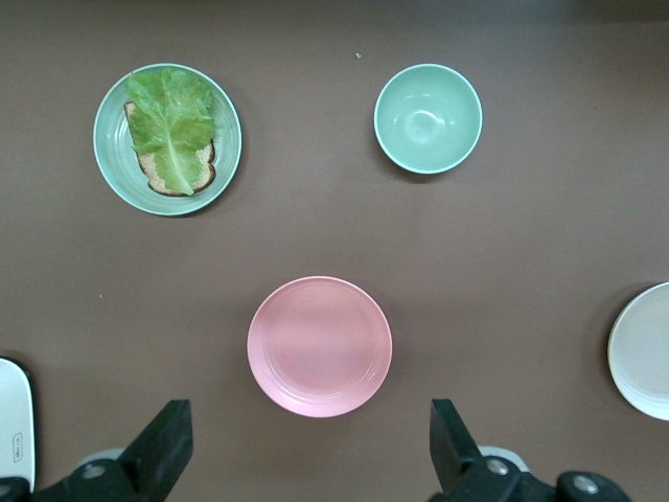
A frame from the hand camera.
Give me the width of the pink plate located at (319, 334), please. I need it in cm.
19.5
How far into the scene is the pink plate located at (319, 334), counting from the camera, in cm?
56.9
